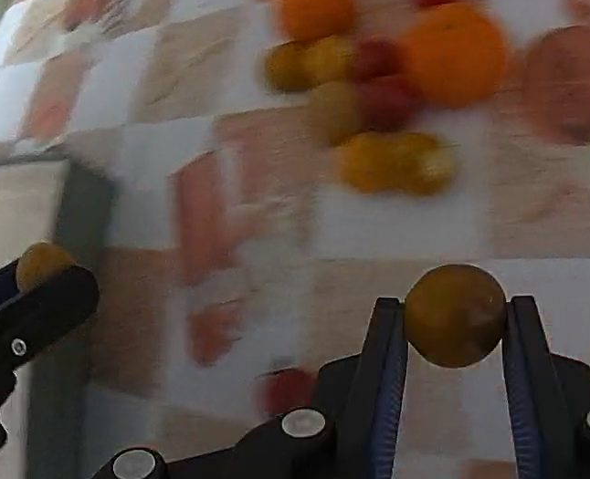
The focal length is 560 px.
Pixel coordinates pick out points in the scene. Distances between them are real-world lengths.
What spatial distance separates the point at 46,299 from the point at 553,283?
6.37 inches

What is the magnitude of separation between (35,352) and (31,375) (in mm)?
80

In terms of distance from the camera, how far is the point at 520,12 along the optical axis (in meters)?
0.197

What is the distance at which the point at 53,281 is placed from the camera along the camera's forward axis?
0.570 ft

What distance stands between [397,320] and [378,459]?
0.116ft

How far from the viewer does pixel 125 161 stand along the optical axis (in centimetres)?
28.3

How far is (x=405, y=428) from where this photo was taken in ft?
0.574

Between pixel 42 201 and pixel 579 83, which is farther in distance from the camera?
pixel 42 201

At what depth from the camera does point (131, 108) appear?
295mm

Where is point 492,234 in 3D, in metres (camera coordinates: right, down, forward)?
(0.065, -0.001, 0.179)

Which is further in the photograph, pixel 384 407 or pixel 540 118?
pixel 540 118

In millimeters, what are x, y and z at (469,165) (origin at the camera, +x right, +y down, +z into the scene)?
(61, -26, 190)

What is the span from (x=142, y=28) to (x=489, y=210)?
241 millimetres

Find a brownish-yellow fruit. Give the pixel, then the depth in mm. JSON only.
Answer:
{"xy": [455, 314], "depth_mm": 103}

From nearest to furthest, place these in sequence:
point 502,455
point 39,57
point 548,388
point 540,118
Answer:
1. point 548,388
2. point 502,455
3. point 540,118
4. point 39,57

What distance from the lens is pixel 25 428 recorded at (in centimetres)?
21.8

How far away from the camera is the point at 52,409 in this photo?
233 millimetres

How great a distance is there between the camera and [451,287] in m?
0.109
